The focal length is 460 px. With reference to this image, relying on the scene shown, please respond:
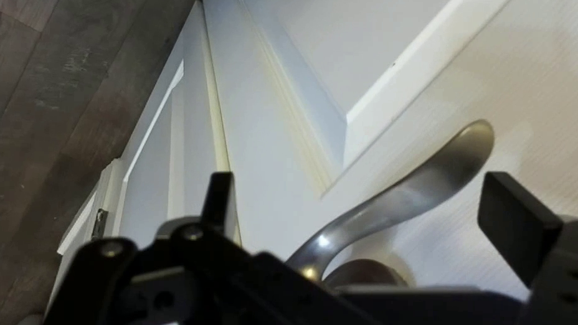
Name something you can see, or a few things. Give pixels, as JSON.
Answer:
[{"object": "lever", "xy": [403, 195]}]

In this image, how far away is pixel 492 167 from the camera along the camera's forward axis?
22.7cm

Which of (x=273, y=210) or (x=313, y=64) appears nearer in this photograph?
(x=273, y=210)

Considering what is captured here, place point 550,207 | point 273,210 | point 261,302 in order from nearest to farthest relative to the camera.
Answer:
point 261,302 < point 550,207 < point 273,210

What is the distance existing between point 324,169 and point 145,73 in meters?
0.854

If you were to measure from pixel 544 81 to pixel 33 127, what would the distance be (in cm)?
114.4

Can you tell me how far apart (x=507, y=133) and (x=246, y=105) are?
329mm

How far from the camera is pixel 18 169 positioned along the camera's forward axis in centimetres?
113.8

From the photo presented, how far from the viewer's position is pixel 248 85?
1.768 feet

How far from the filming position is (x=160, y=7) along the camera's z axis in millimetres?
1006

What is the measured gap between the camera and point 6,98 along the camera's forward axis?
1.041m

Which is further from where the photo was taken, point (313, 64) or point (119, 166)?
point (119, 166)

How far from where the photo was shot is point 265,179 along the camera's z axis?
15.95 inches

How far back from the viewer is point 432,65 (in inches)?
11.70

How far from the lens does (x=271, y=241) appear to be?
1.160 feet

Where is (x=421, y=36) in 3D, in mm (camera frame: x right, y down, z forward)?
(92, -87, 315)

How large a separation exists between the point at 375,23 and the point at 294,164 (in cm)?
13.3

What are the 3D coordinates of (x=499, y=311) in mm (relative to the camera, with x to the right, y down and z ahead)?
(42, 30, 93)
